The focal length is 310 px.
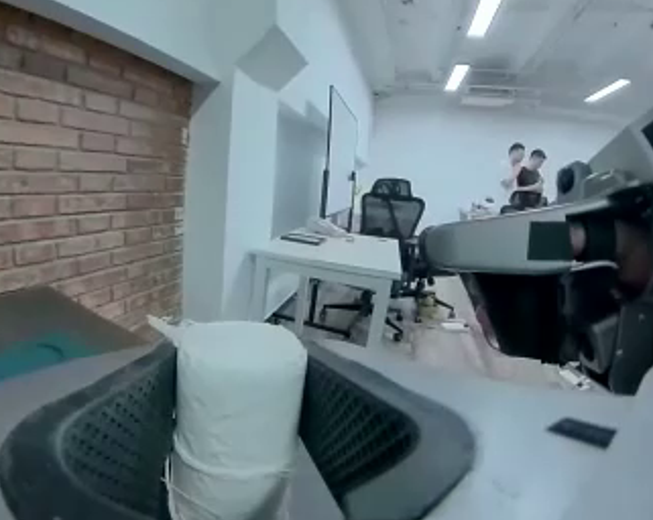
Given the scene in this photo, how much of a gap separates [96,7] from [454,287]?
3.80m

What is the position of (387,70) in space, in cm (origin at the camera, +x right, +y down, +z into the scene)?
(112.6, -294.4, 440.9)

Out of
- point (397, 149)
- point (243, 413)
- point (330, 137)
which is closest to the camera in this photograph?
point (243, 413)

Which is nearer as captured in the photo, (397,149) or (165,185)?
(165,185)

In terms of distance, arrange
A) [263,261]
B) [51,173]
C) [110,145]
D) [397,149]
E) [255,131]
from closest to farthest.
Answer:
1. [51,173]
2. [110,145]
3. [255,131]
4. [263,261]
5. [397,149]

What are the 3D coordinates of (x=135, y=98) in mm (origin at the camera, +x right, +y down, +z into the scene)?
(-573, -492, 723)

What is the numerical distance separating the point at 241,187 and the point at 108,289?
609mm

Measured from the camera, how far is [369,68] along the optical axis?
14.119 ft

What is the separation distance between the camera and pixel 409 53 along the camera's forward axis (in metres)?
3.91

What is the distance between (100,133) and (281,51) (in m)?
0.76

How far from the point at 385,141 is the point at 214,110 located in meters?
4.35

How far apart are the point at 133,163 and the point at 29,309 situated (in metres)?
0.54

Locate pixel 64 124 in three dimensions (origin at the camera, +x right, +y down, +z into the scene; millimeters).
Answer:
(-639, -319, 521)

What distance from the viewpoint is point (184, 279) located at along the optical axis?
1156 mm

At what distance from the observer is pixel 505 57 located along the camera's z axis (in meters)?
3.77

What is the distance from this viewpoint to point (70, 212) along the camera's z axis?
1.983 feet

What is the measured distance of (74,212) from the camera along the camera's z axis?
2.025ft

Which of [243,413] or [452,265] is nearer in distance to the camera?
[243,413]

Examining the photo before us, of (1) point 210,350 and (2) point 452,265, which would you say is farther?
(2) point 452,265

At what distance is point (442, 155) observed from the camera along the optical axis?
15.965ft

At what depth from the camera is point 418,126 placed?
15.696 feet

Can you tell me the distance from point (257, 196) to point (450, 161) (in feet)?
14.74

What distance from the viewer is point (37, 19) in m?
0.35
